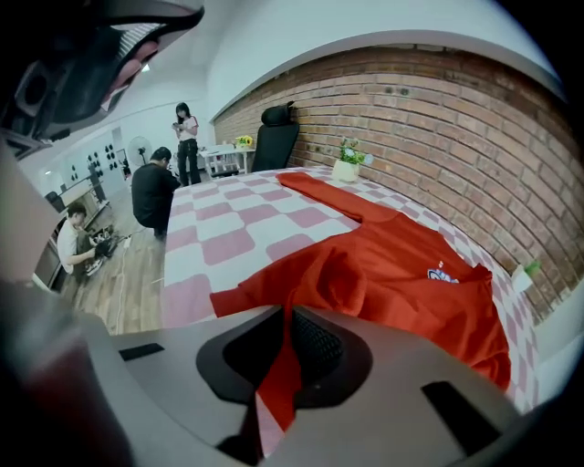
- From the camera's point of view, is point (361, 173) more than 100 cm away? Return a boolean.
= false
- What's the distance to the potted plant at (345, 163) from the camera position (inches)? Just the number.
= 20
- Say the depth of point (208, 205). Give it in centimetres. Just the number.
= 31
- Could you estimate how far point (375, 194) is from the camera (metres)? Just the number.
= 0.45
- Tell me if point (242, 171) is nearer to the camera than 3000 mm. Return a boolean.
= true
